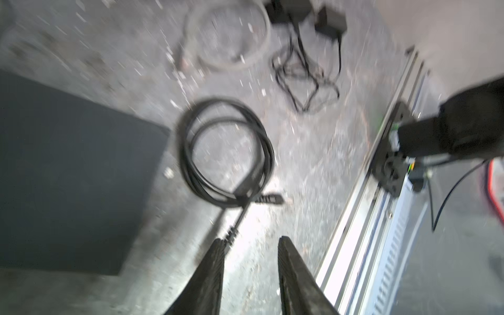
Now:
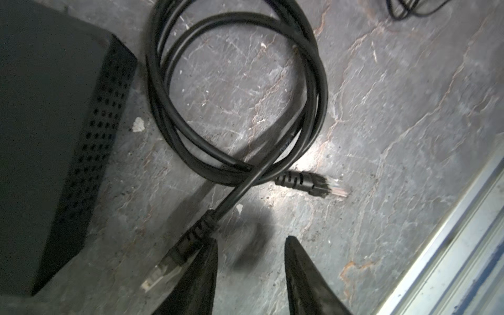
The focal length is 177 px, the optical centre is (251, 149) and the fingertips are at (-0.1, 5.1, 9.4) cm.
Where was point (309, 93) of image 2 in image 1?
[265, 153]
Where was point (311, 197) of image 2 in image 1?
[269, 210]
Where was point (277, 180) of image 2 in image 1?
[256, 201]
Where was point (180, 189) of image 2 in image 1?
[193, 211]
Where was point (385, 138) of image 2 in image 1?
[303, 173]
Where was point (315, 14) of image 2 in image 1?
[261, 110]
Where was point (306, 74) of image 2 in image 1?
[262, 143]
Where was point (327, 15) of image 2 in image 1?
[267, 110]
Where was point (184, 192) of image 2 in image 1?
[196, 212]
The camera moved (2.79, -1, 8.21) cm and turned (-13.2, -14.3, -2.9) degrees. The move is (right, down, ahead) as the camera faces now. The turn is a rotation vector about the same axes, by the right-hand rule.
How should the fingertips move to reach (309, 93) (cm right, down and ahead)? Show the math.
Match in image 1: (265, 153)
Lens distortion: small, but non-square pixels can throw off triangulation
Estimated depth ≈ 10.0 cm
Right of the camera ≈ 3.3 cm
Down from the camera ≈ -2.9 cm
Offset = (right, down, depth) − fingertips = (3.3, -2.9, 10.0) − (-0.1, 5.1, 9.4) = (3.4, -8.0, 0.6) cm
Between the fingers? no
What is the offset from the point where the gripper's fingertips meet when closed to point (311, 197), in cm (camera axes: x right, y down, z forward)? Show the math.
Match in image 1: (269, 210)
Lens distortion: small, but non-square pixels can throw off triangulation
Estimated depth ≈ 11.8 cm
Right of the camera ≈ 4.0 cm
Down from the camera ≈ 3.0 cm
Offset = (right, down, depth) − fingertips = (4.0, 3.0, 11.8) − (-0.1, 5.1, 9.4) = (4.1, -2.1, 2.4) cm
Between the fingers? no
